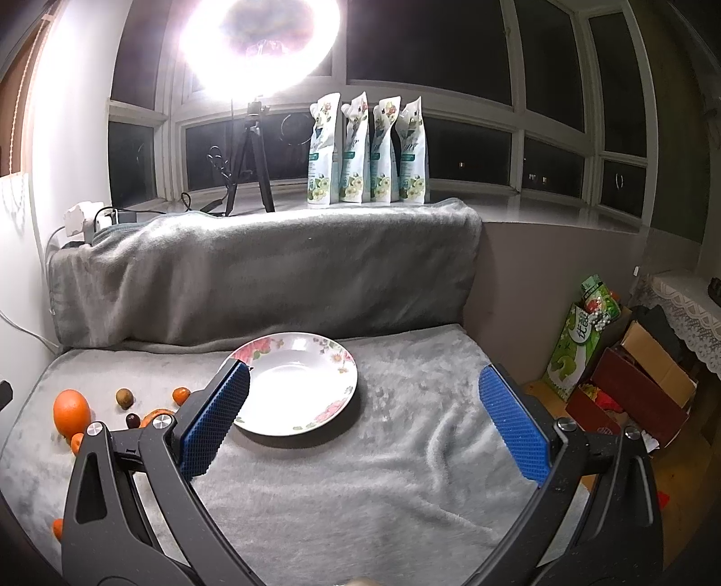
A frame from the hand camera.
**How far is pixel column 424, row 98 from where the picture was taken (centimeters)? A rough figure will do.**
95

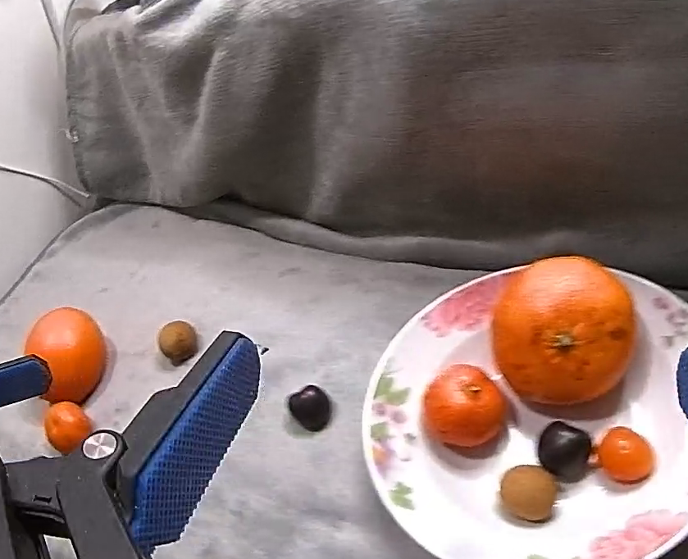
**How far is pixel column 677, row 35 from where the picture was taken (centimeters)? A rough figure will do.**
17

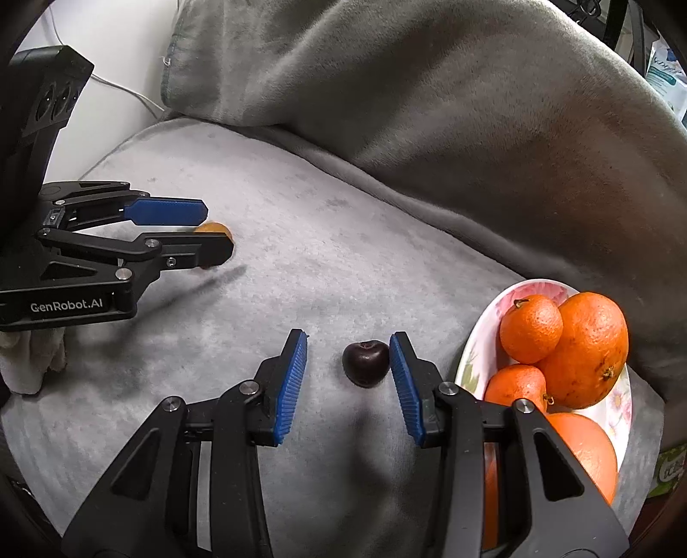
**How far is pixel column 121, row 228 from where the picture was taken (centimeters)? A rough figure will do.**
17

